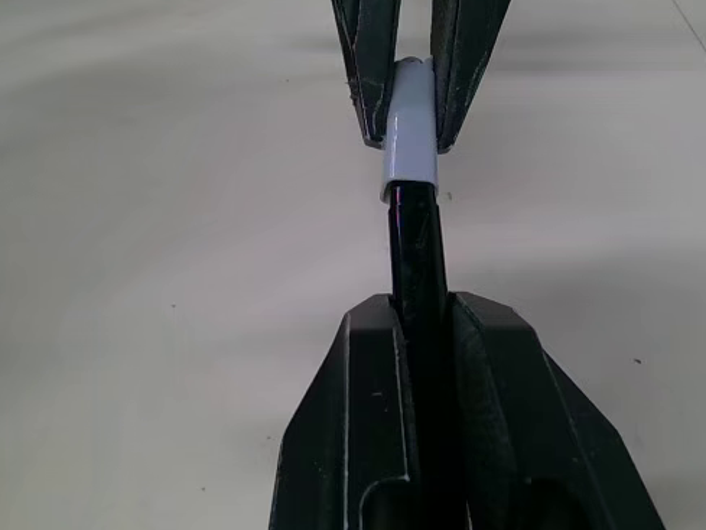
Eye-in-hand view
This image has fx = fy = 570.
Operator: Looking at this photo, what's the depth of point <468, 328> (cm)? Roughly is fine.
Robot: It's about 8 centimetres away.
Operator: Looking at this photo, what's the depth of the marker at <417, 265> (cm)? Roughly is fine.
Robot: It's about 9 centimetres away.
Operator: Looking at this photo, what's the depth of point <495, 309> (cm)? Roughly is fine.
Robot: It's about 8 centimetres away.
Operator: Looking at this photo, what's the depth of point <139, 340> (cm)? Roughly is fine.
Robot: It's about 19 centimetres away.
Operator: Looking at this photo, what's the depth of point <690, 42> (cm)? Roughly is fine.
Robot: It's about 32 centimetres away.
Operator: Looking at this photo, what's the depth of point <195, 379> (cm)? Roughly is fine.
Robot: It's about 19 centimetres away.
